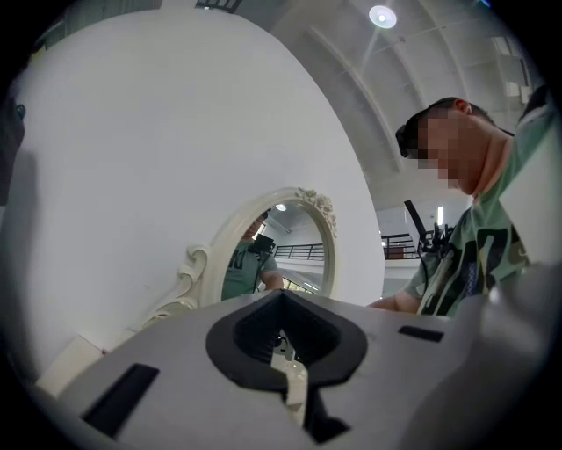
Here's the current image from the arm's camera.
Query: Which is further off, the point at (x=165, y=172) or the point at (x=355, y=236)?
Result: The point at (x=355, y=236)
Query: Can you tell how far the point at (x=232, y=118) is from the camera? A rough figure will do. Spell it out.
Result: Thirty-eight centimetres
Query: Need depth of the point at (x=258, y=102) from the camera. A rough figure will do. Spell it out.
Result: Forty-eight centimetres
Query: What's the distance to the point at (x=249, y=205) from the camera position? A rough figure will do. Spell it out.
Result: Thirty-six centimetres
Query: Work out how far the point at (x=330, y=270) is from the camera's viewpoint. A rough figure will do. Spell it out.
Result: Fifty-eight centimetres
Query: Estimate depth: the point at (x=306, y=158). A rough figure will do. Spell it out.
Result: Sixty-two centimetres
